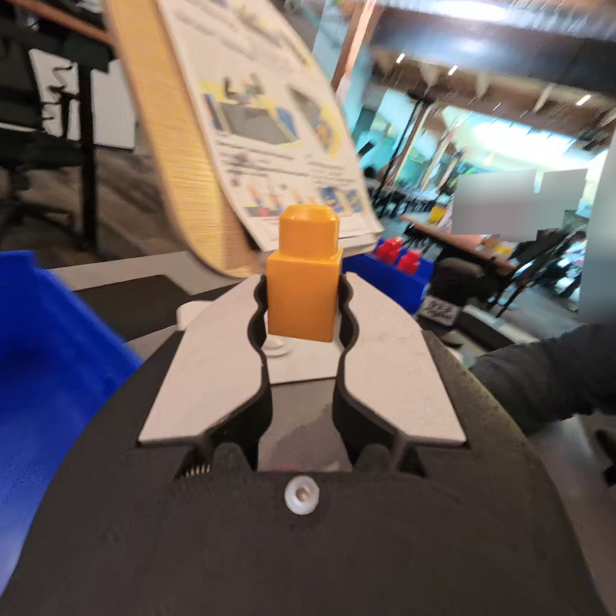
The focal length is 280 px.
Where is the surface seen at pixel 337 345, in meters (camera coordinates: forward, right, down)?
(0.454, 0.049, 0.059)

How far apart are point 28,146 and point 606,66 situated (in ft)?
16.433

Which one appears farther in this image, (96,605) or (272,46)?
(272,46)

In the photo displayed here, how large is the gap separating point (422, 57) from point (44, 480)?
5150 millimetres

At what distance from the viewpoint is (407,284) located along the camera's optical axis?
56.8 cm

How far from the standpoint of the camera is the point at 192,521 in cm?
4.7

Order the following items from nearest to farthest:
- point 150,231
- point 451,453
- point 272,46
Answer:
point 451,453 < point 272,46 < point 150,231

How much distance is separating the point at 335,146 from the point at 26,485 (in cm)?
45.4

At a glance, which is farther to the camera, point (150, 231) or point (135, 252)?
point (150, 231)

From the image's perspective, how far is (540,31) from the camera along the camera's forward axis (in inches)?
118.49

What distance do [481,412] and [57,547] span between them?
8.7 centimetres

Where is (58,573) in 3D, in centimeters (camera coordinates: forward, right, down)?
(4.4, -3.9, 4.1)

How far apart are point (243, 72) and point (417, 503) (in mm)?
333

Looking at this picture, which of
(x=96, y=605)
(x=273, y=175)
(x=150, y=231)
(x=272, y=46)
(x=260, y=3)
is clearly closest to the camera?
(x=96, y=605)

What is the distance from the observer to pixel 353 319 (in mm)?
97

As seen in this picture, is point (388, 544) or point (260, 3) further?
point (260, 3)

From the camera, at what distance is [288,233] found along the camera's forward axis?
11.7cm

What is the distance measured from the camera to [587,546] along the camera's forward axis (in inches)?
12.09

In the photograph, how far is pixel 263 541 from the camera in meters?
0.045

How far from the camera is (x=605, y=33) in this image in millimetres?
2481

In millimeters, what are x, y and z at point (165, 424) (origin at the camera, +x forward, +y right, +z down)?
(65, -33, 26)

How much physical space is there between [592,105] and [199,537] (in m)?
7.201

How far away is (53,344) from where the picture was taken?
246mm
